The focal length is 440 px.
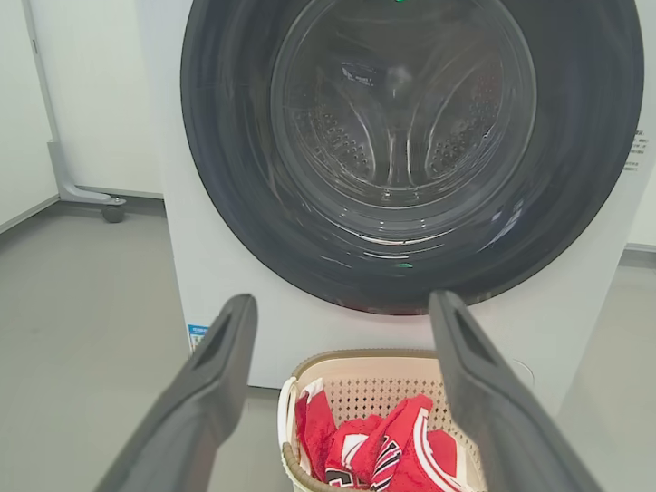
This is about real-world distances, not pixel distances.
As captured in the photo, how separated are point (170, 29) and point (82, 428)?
54.0 cm

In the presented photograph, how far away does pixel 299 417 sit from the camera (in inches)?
21.67

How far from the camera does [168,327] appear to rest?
81.9 centimetres

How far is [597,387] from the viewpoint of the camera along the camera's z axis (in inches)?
29.16

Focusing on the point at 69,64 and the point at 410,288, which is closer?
the point at 410,288

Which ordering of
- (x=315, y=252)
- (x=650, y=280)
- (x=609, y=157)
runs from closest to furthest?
(x=609, y=157), (x=315, y=252), (x=650, y=280)

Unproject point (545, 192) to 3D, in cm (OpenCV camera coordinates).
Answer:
(24.5, -6.0, 49.3)

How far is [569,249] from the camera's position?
54.9 cm

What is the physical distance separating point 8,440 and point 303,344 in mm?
417

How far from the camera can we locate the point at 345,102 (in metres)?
0.57

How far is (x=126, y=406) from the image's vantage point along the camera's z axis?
654mm

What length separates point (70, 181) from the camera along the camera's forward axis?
1.25 m

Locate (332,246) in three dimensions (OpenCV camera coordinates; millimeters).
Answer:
(9, 0, 584)

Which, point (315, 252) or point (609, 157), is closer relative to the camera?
point (609, 157)

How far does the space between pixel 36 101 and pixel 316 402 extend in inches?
42.59

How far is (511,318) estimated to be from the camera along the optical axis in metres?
0.61

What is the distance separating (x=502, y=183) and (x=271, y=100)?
0.30 metres

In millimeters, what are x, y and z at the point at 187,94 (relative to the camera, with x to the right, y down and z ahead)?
(-166, -181, 537)

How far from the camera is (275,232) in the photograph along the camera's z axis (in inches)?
23.23

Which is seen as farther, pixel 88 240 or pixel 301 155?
pixel 88 240

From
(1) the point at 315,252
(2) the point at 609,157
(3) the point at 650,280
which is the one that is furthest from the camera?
(3) the point at 650,280

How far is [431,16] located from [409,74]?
67 mm

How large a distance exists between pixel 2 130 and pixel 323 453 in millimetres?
1054
